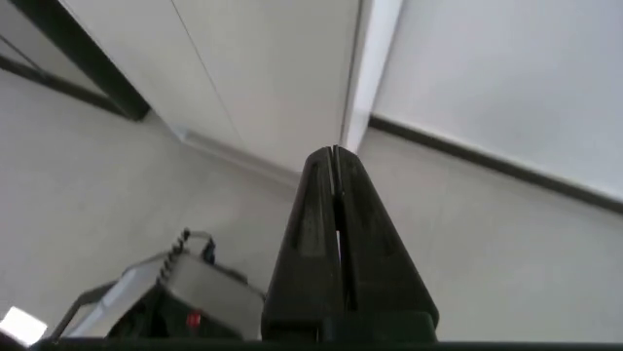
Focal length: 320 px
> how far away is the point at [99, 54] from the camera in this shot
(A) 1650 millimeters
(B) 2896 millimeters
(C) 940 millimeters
(C)
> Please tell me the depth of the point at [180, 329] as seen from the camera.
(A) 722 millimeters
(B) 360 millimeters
(A)
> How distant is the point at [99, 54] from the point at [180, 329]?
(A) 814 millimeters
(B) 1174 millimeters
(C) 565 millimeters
(A)
